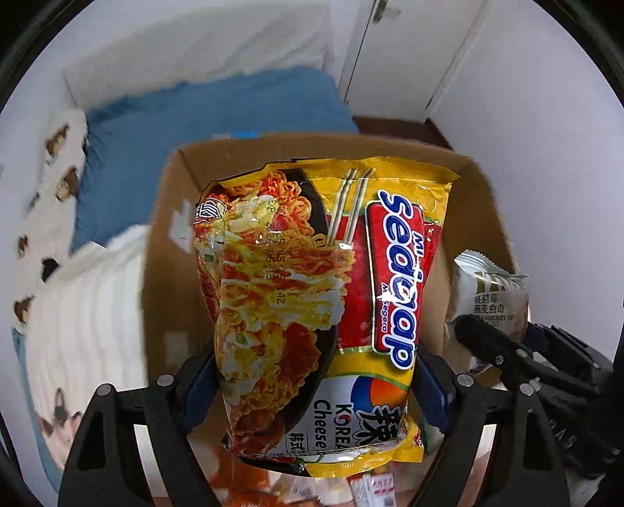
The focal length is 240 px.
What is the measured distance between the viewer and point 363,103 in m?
1.451

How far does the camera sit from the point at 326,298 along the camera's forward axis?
0.083 m

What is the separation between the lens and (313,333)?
0.081 m

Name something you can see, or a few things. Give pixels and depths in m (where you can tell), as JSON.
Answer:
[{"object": "open cardboard box", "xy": [163, 242]}, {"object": "Mi Sedaap noodle packet", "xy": [323, 312], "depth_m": 0.082}]

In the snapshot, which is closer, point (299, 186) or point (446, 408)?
point (446, 408)

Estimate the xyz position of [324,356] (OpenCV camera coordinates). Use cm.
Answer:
(0.4, 3.2, 7.9)

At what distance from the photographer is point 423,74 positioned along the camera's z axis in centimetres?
119.2

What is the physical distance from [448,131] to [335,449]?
2.198 m

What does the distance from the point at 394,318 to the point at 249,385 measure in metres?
0.059

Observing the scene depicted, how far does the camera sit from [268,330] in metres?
0.081

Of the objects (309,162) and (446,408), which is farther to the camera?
(309,162)

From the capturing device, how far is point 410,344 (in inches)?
3.23

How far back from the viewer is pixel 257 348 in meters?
0.080

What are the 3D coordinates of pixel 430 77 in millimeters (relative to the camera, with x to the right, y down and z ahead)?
(877, -1405, 1224)

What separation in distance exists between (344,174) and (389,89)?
185.3cm

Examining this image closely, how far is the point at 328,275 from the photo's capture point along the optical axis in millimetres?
85

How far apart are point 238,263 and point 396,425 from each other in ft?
0.292
